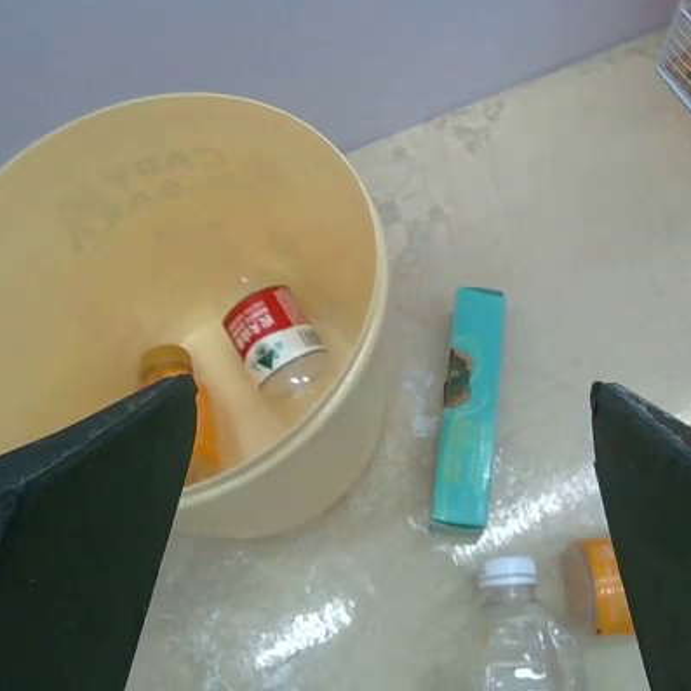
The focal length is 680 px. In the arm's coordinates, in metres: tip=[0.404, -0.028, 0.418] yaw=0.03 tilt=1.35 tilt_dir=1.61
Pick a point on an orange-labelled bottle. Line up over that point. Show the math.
Orange-labelled bottle: pixel (166, 361)
Spot straight below the gripper: (434, 578)
Offset right in the picture ~ -0.207 m
Offset up in the picture ~ 0.154 m
Picture right, in the arm's axes = (cos(yaw), sin(yaw)) = (cos(0.03), sin(0.03)) = (1.000, 0.030)
Picture up, in the arm's axes = (-sin(yaw), cos(yaw)) = (-0.030, 1.000)
Move = offset right * picture right + offset up * picture up = -0.207 * (1.000, 0.030) + 0.154 * (-0.030, 1.000) = (-0.212, 0.148) m
New position = tip + move = (0.404, -0.028) + (-0.212, 0.148) = (0.192, 0.120) m
Length of the move = sqrt((-0.212)**2 + 0.148**2) = 0.259 m
Lined up to begin with (within 0.02 m)? 0.259 >= 0.02, so no
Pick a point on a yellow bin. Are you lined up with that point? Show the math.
Yellow bin: pixel (108, 246)
Spot straight below the gripper: (434, 578)
Offset right in the picture ~ -0.217 m
Offset up in the picture ~ 0.198 m
Picture right, in the arm's axes = (cos(yaw), sin(yaw)) = (cos(0.03), sin(0.03)) = (1.000, 0.030)
Picture up, in the arm's axes = (-sin(yaw), cos(yaw)) = (-0.030, 1.000)
Move = offset right * picture right + offset up * picture up = -0.217 * (1.000, 0.030) + 0.198 * (-0.030, 1.000) = (-0.223, 0.191) m
New position = tip + move = (0.404, -0.028) + (-0.223, 0.191) = (0.181, 0.163) m
Length of the move = sqrt((-0.223)**2 + 0.191**2) = 0.294 m
Lined up (within 0.02 m)? 0.294 >= 0.02, so no
